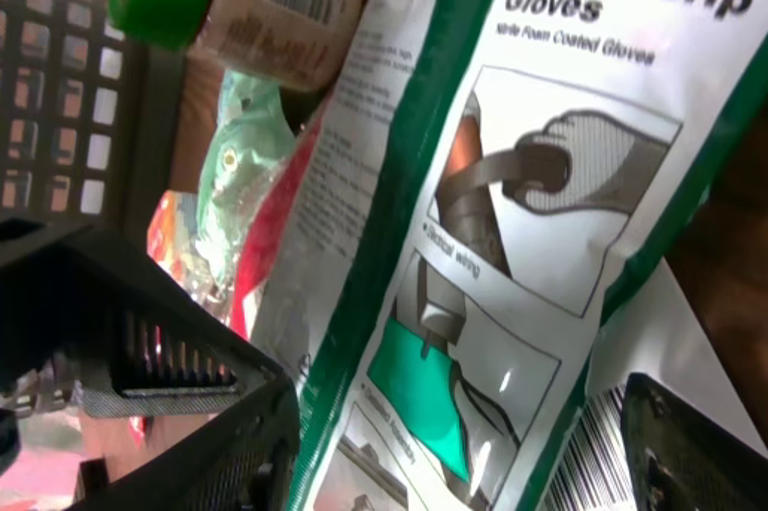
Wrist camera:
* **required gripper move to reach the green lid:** 0.103 meters left, then 0.077 meters up, then 0.115 meters forward.
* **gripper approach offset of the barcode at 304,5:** 0.141 meters.
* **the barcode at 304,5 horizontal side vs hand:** Left.
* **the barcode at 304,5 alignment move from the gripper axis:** 0.060 meters left, then 0.077 meters up.
